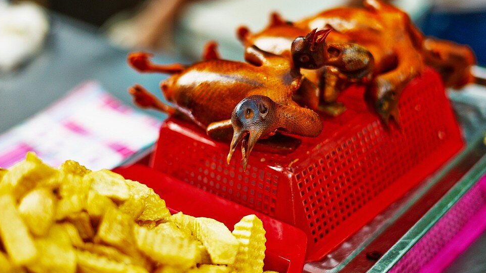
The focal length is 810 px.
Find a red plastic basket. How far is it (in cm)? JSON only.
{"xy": [326, 164], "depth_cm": 67.2}
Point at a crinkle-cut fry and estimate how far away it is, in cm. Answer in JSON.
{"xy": [248, 252], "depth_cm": 59.2}
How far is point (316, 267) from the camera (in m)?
0.639
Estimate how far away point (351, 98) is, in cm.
73.7
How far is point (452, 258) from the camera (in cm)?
74.5
